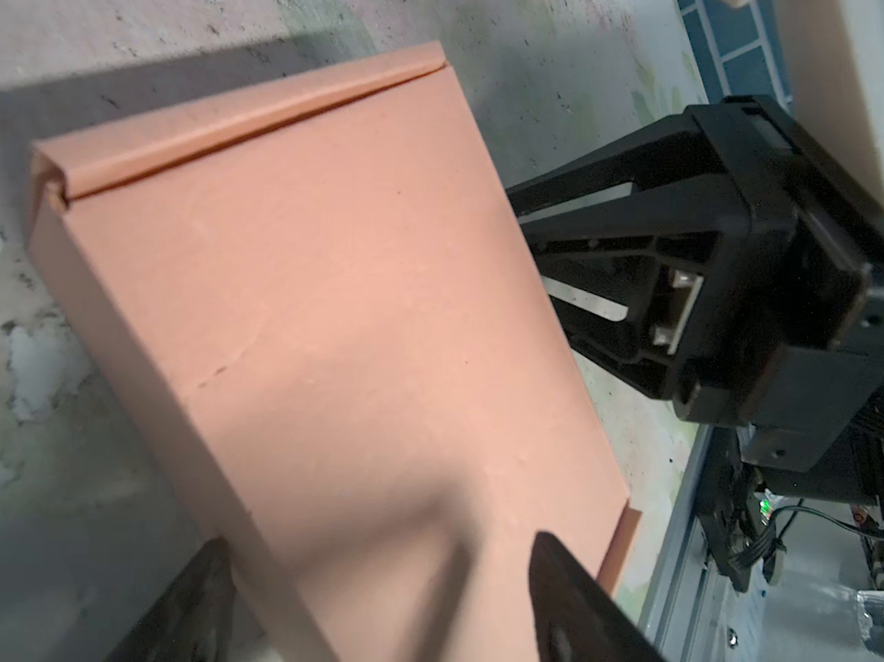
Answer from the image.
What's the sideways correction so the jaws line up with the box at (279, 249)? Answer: 1.7 centimetres to the left
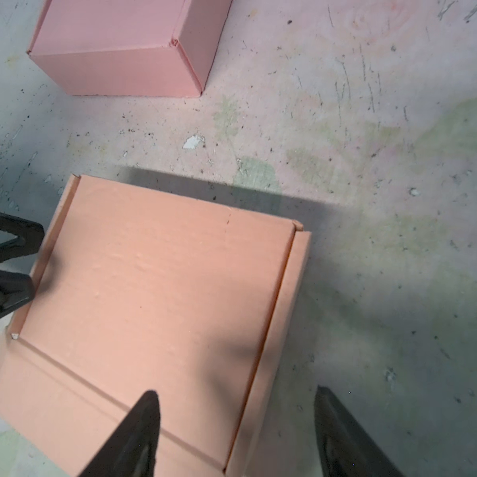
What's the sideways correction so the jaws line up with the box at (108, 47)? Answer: 8.5 centimetres to the left
